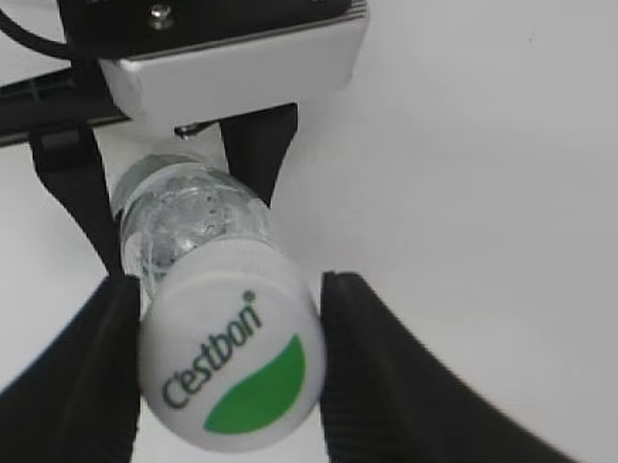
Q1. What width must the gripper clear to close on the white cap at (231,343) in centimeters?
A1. 2.9 cm

